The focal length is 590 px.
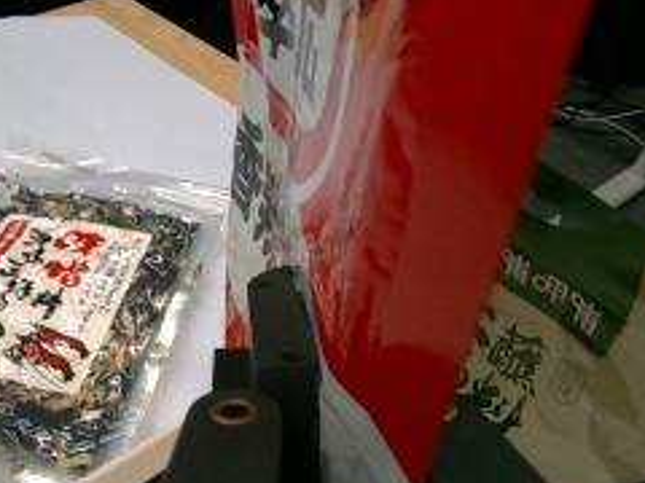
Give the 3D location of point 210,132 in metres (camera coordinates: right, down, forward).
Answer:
(-0.092, -0.088, 0.473)

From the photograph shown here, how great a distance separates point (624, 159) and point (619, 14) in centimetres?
47.2

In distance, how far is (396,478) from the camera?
0.208 feet

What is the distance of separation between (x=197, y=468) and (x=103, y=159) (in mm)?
413

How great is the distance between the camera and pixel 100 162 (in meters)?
0.428

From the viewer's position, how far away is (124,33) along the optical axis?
0.610 metres

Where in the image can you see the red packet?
[444,154]

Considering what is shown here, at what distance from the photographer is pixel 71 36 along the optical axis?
1.883 ft

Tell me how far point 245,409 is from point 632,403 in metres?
0.139

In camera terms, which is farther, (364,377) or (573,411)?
(573,411)

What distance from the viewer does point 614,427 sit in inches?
7.00

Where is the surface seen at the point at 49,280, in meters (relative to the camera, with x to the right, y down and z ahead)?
(-0.158, 0.022, 0.321)

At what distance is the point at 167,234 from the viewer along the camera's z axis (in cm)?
36.5

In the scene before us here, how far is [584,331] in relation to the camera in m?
0.177

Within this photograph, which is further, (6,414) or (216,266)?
(216,266)

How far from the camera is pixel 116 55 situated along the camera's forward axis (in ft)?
1.818
